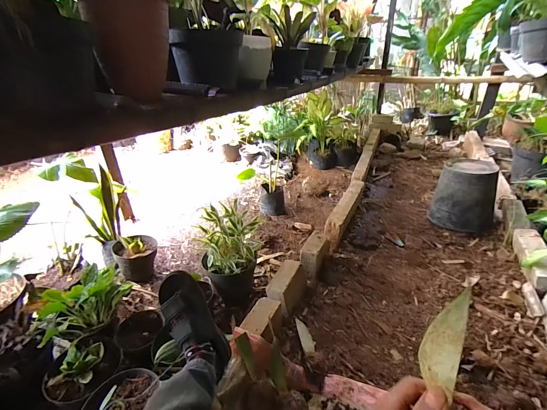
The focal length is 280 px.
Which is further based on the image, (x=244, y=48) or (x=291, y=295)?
(x=291, y=295)

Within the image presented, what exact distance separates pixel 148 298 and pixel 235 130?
184.4 cm

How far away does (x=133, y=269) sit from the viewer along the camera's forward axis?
4.011ft

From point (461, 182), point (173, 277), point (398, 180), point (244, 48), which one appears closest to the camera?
point (173, 277)

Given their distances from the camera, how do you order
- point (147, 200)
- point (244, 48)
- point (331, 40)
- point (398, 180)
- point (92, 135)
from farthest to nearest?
point (398, 180)
point (147, 200)
point (331, 40)
point (244, 48)
point (92, 135)

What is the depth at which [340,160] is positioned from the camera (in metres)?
2.645

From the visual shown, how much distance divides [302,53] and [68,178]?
1.115m

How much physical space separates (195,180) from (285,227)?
41.47 inches

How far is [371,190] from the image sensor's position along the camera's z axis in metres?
2.080

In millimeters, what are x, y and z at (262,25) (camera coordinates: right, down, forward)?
(-39, -640, 985)

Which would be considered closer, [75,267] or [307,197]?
[75,267]

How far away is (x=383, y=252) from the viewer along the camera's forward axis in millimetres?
1418

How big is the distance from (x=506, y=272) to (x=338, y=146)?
167.5 cm

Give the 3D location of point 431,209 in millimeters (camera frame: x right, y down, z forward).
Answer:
(935, 25, 1641)

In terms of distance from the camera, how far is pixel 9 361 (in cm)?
75.0

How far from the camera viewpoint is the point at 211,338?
697 mm

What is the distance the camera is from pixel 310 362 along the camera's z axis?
81.4 cm

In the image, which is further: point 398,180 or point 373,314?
point 398,180

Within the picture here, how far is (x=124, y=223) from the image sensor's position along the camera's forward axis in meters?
1.731

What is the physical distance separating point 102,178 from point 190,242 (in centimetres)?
54.7

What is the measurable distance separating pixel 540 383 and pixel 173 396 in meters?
0.988

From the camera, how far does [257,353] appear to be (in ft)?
2.612

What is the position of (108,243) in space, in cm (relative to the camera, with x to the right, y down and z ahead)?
(-77.8, 18.2, 130.2)
